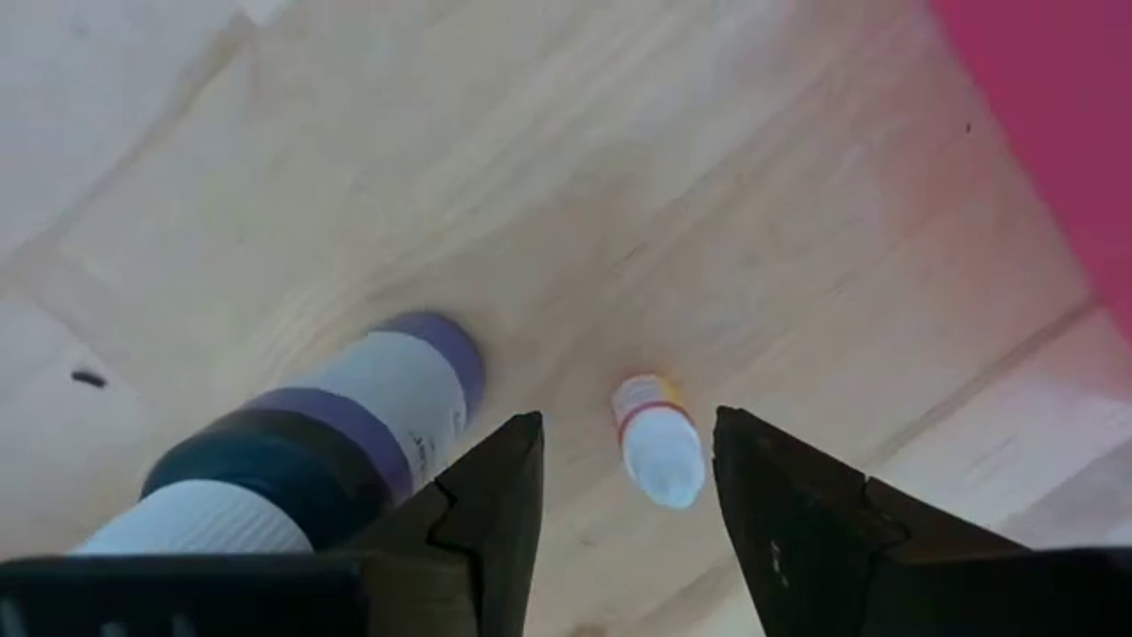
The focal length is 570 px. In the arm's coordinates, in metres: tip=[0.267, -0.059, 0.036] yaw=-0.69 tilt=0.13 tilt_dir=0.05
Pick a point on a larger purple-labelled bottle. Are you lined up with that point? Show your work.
Larger purple-labelled bottle: pixel (345, 434)
Going straight down, the gripper lands at: (595, 356)
Gap right in the image ~ -0.047 m
Gap up in the image ~ 0.007 m, after correcting for the viewing angle (in raw pixels, the point is below the landing spot)
Image right, in the arm's axes = (cos(yaw), sin(yaw)) = (cos(-0.69), sin(-0.69)) = (0.771, -0.637)
Image up, in the arm's axes = (-sin(yaw), cos(yaw)) = (0.637, 0.771)
Move = gap right * image right + gap up * image up = -0.047 * (0.771, -0.637) + 0.007 * (0.637, 0.771) = (-0.032, 0.035) m
Target = tip + move = (0.267, -0.059) + (-0.032, 0.035) = (0.235, -0.024) m
Length of the move = sqrt((-0.032)**2 + 0.035**2) = 0.047 m
Lined up (within 0.02 m)? 0.047 >= 0.02, so no
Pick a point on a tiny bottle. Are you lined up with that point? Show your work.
Tiny bottle: pixel (658, 439)
Going straight down, the gripper lands at: (595, 356)
Gap right in the image ~ 0.009 m
Gap up in the image ~ -0.008 m
Image right, in the arm's axes = (cos(yaw), sin(yaw)) = (cos(-0.69), sin(-0.69)) = (0.771, -0.637)
Image up, in the arm's axes = (-sin(yaw), cos(yaw)) = (0.637, 0.771)
Move = gap right * image right + gap up * image up = 0.009 * (0.771, -0.637) + (-0.008) * (0.637, 0.771) = (0.002, -0.012) m
Target = tip + move = (0.267, -0.059) + (0.002, -0.012) = (0.269, -0.071) m
Length of the move = sqrt(0.002**2 + (-0.012)**2) = 0.012 m
Lined up (within 0.02 m)? 0.012 < 0.02, so yes
